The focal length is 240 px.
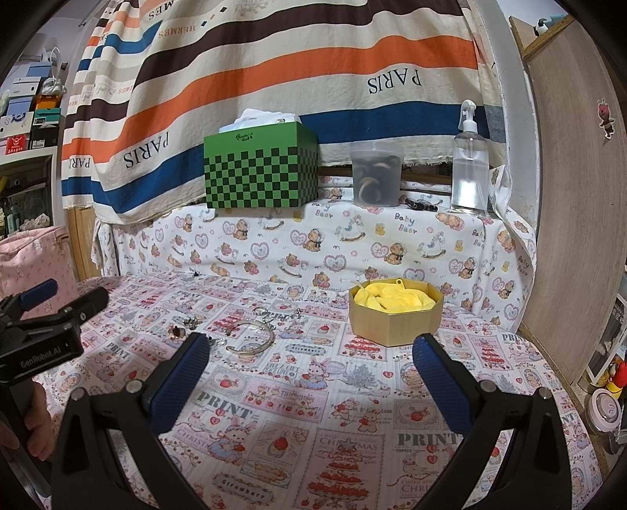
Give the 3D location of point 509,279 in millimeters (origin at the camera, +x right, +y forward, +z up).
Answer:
(347, 315, -26)

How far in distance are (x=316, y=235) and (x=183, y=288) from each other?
257mm

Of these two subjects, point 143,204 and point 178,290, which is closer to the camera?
point 178,290

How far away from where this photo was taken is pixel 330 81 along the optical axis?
35.7 cm

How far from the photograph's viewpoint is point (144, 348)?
22.7cm

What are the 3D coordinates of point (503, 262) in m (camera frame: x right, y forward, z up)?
(0.321, 0.309, 0.004)

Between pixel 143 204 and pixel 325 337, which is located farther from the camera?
pixel 143 204

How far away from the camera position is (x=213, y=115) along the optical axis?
1.254 ft

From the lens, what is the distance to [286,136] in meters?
0.316

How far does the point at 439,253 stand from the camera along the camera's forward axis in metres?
0.335

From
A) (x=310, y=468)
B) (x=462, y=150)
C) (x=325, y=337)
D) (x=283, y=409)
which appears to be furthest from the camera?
(x=462, y=150)

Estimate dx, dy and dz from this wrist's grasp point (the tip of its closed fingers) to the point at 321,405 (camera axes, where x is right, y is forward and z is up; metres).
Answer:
(0.008, 0.052, -0.084)

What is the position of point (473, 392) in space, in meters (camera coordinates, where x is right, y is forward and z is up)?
(0.052, 0.057, -0.042)

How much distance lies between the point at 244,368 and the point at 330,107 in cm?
44.6

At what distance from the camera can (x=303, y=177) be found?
1.189ft

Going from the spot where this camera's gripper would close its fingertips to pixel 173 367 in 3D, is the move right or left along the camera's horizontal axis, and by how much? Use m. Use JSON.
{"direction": "left", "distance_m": 0.051}

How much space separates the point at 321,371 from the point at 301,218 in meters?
0.241

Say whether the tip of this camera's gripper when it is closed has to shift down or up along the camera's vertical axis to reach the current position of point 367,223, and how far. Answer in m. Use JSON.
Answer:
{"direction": "up", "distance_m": 0.100}

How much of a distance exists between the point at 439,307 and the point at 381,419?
0.518 feet

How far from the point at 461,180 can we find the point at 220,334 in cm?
44.2

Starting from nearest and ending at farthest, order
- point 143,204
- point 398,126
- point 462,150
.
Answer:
point 462,150
point 398,126
point 143,204

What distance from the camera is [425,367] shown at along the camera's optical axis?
87mm

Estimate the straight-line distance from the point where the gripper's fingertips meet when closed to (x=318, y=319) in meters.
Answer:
0.193

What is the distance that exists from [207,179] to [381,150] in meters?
0.293

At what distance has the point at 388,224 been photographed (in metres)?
0.346

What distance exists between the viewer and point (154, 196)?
1.370 ft

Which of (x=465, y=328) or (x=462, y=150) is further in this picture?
(x=462, y=150)
